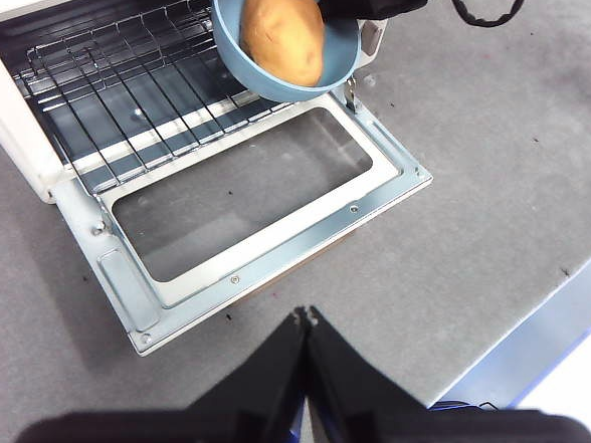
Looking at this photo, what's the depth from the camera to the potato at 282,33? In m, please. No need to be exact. I'd say 0.35 m.
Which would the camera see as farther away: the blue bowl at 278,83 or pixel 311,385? the blue bowl at 278,83
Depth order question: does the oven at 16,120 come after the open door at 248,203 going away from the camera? nope
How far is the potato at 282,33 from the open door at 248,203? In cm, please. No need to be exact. Close to 16 cm.
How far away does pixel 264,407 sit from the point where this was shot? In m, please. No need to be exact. 0.08 m or so.
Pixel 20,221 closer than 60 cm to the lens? yep
